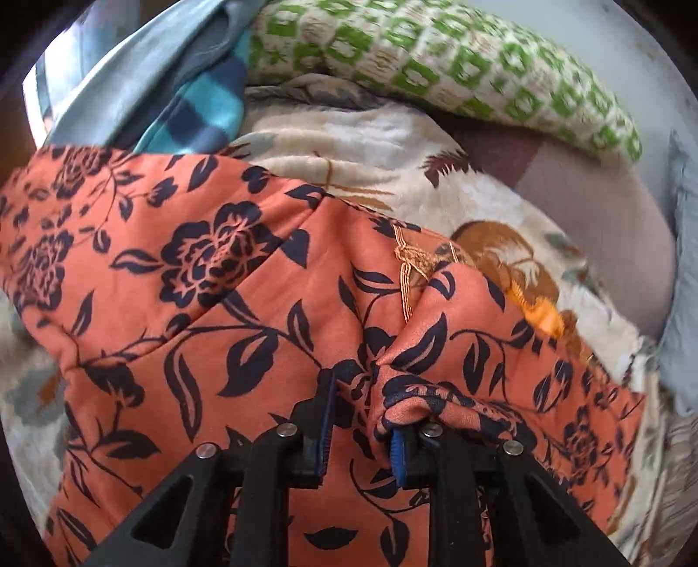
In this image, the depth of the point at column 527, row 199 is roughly 0.293 m.
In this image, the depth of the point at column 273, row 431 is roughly 0.072 m.
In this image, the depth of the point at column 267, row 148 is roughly 0.168 m.
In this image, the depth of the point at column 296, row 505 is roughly 0.081 m.
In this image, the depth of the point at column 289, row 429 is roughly 0.073 m.
